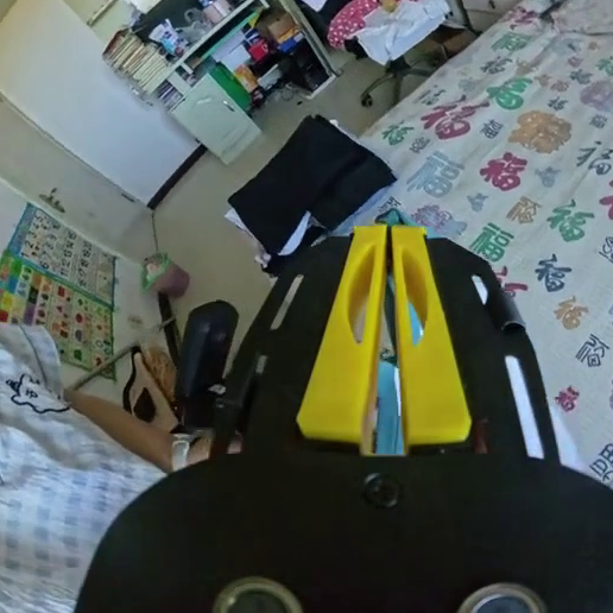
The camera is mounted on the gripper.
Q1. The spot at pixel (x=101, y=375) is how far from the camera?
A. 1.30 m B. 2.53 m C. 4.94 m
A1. A

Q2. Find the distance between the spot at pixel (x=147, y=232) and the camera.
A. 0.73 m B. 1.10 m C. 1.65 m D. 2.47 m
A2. D

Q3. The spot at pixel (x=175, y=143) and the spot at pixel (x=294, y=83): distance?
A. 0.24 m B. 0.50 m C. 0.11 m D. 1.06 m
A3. D

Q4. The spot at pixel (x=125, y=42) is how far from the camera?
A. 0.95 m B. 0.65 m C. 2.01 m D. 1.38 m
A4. D

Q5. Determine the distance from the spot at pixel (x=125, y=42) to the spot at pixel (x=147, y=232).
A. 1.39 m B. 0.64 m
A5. A

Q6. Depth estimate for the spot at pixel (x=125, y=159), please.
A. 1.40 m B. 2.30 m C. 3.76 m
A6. B

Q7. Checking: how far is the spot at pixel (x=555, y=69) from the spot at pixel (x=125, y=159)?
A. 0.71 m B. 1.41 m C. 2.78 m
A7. C

